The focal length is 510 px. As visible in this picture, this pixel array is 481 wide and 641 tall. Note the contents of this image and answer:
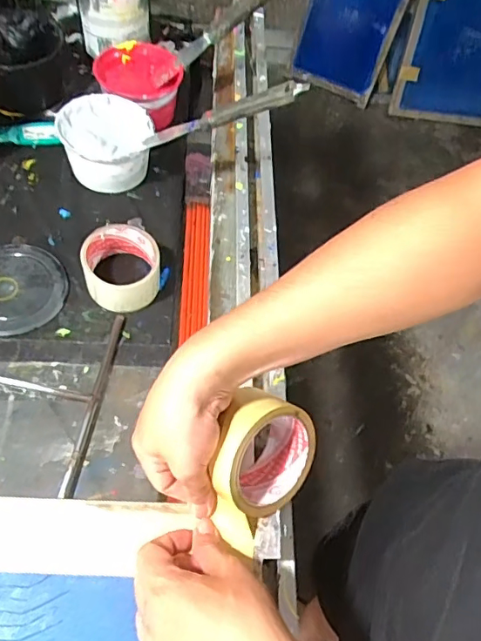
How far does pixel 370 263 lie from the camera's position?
326mm

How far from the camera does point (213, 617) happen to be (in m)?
0.323

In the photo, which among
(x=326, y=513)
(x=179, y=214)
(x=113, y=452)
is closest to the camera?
(x=113, y=452)

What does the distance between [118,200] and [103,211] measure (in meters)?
0.026

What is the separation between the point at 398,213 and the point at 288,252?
4.069 feet

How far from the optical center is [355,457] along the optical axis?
4.499 feet

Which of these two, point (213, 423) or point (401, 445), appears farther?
point (401, 445)

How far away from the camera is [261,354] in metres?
0.356

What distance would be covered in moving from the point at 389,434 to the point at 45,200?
3.722 ft

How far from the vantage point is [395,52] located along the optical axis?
191.1 cm

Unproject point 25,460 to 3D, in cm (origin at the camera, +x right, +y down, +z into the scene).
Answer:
(-20.5, 13.4, 49.0)

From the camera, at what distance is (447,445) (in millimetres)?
1443

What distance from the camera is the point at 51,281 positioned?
0.584 m

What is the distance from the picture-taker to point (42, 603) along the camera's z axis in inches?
15.33

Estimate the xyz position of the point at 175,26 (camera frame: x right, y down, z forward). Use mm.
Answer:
(-107, -487, 847)

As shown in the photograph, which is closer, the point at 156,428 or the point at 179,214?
the point at 156,428

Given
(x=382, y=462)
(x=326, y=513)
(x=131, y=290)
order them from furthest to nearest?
1. (x=382, y=462)
2. (x=326, y=513)
3. (x=131, y=290)

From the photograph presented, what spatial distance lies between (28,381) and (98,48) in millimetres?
514

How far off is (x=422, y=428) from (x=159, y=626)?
1.254m

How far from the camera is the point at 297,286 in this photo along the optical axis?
0.342 m

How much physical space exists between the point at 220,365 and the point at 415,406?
125.6cm

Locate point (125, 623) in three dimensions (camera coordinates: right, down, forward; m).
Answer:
(-0.087, 0.230, 0.389)

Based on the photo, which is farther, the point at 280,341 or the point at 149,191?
the point at 149,191
